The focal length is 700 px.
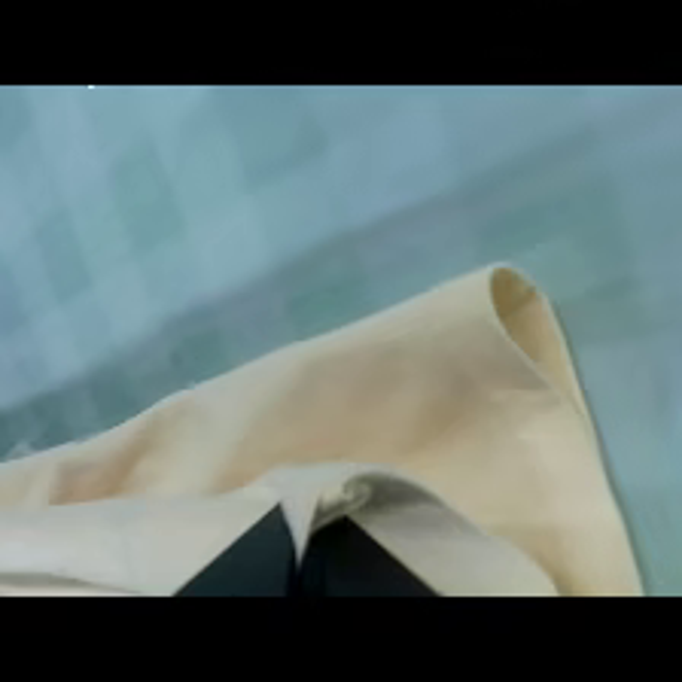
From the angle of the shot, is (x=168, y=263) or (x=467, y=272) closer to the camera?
(x=467, y=272)

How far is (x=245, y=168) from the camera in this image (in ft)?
0.809

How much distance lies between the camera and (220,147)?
25.1cm

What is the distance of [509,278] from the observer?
0.625 ft

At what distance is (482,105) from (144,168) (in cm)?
15.0

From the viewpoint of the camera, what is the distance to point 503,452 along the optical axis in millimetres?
201

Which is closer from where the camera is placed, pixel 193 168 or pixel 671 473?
pixel 671 473

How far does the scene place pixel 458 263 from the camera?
202 millimetres

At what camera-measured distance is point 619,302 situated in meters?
0.176

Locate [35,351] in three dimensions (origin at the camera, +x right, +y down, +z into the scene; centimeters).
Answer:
(-14.8, -1.5, 39.6)

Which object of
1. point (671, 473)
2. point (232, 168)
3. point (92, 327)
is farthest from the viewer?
point (92, 327)

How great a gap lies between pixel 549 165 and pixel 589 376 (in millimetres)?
56

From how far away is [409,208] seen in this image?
0.207 meters

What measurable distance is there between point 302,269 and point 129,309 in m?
0.111

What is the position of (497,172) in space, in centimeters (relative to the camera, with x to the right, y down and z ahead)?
(5.4, -5.5, 18.6)

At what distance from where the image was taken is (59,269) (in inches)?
13.82

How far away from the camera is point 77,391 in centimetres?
37.7

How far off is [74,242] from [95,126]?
60 mm

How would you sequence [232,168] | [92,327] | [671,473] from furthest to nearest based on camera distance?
[92,327] → [232,168] → [671,473]

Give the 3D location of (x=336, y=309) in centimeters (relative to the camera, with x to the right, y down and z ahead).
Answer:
(1.4, -2.4, 23.8)

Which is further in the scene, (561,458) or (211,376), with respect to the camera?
(211,376)

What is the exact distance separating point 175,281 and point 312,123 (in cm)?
9.9

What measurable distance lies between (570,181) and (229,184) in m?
0.124
